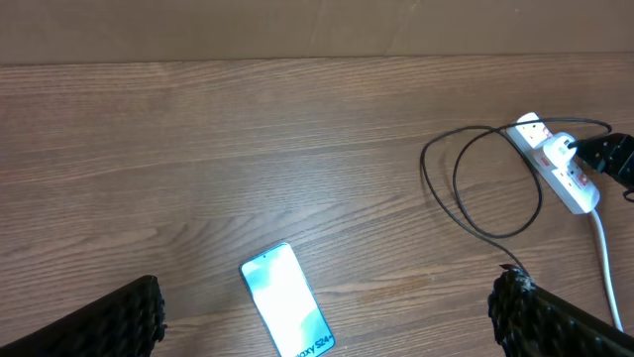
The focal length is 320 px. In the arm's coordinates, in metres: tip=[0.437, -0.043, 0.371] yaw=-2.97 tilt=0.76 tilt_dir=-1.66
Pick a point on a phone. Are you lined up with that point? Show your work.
Phone: at (273, 277)
Spot straight below the gripper: (251, 274)
Offset right in the picture ≈ 0.031 m
Offset up in the picture ≈ -0.003 m
Picture right, in the arm's axes = (cos(yaw), sin(yaw)) = (cos(-2.97), sin(-2.97)) = (-0.985, -0.171)
Picture up, in the arm's axes = (-sin(yaw), cos(yaw)) = (0.171, -0.985)
Move = offset right * picture right + offset up * picture up = 0.031 * (-0.985, -0.171) + (-0.003) * (0.171, -0.985) = (-0.031, -0.002) m
Target = tip + move = (0.437, -0.043) + (-0.031, -0.002) = (0.406, -0.045) m
Length of the move = sqrt((-0.031)^2 + (-0.002)^2) = 0.031 m
Lined up (within 0.02 m)? 0.031 >= 0.02, so no
